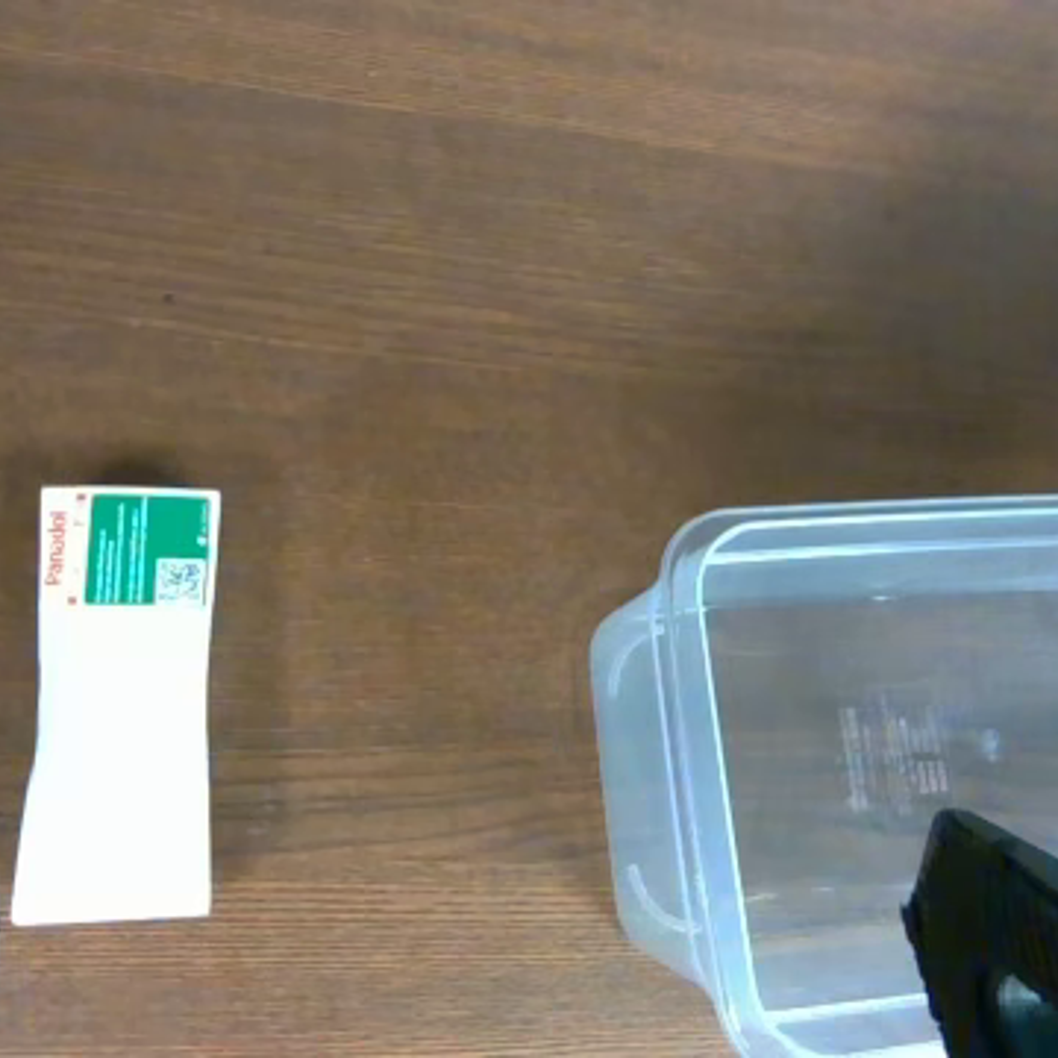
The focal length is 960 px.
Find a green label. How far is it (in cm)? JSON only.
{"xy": [148, 530], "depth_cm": 27.8}
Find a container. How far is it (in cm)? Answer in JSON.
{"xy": [1035, 659], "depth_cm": 35.9}
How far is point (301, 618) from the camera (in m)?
0.311
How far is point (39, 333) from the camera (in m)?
0.318
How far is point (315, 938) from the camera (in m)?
0.286
